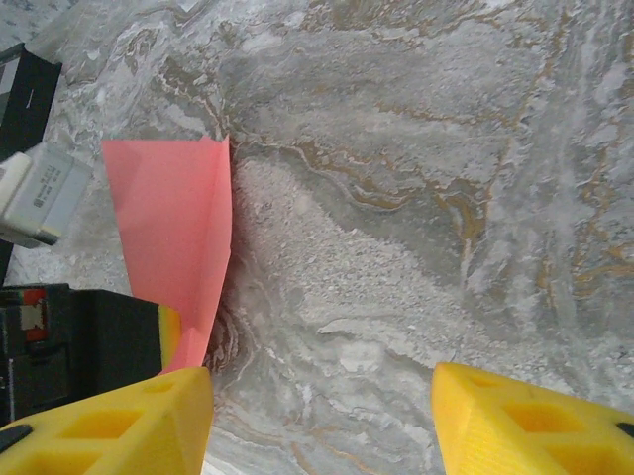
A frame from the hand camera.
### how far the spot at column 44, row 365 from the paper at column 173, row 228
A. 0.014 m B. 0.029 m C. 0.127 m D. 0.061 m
C.

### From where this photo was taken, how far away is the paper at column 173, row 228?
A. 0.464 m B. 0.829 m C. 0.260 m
C.

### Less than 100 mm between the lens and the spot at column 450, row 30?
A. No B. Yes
A.

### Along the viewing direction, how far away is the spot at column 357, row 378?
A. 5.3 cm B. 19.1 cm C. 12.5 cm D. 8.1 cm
B.

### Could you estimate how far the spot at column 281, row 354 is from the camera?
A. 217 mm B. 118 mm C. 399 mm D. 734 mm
A.

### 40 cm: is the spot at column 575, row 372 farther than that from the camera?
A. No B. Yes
A.

